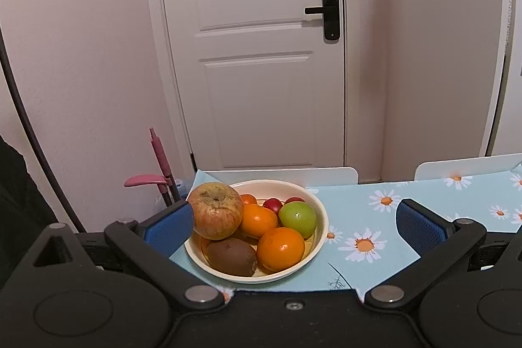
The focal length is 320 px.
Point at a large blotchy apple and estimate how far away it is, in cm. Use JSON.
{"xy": [217, 211], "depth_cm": 34.4}
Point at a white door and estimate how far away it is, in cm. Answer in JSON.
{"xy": [252, 8], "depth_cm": 121.6}
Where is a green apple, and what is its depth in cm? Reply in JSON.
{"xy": [297, 218], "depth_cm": 40.2}
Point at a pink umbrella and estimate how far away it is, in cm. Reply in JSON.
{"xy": [159, 151], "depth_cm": 61.5}
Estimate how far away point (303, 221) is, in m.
0.402
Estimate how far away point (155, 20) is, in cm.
121.6
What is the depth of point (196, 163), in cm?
155.5
